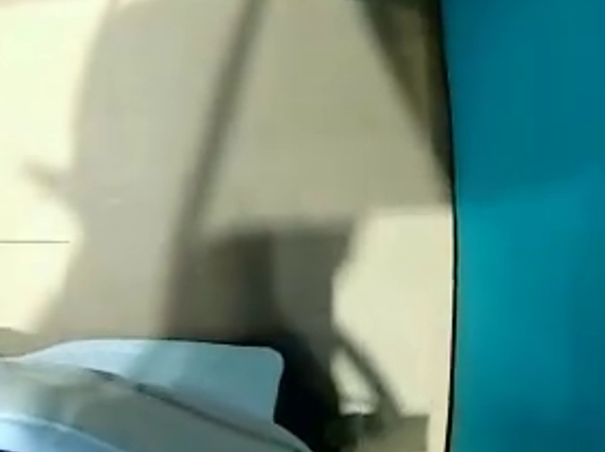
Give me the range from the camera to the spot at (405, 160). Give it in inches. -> 7.1 in
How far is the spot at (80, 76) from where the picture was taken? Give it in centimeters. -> 16.6 cm
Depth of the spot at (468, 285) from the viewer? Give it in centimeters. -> 16.3 cm
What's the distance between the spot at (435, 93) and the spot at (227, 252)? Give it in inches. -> 4.5 in
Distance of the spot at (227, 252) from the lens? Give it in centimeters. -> 16.1 cm
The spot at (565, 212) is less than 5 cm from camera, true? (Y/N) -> N
